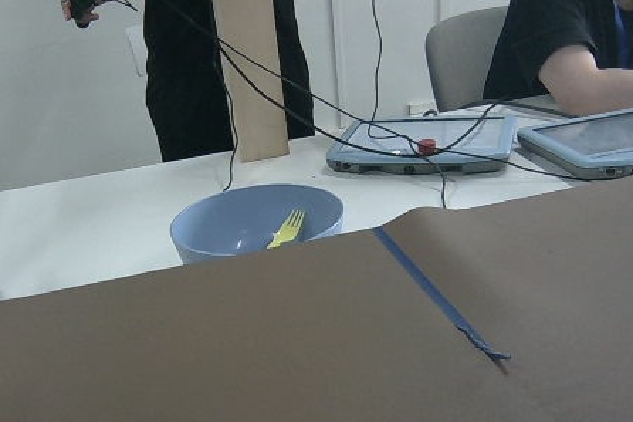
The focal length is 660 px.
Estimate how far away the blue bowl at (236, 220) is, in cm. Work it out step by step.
Physical span ≈ 19.4 cm
Opposite edges: (170, 236), (340, 199)
Apparent span = √((340 - 170)² + (236 - 199)²) = 174 px
Distance = focal length × physical span / apparent span = 660 × 19.4 / 174 = 73.6 cm
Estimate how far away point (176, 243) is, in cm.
68.9
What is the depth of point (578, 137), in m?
1.015
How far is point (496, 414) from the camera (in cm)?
40.1
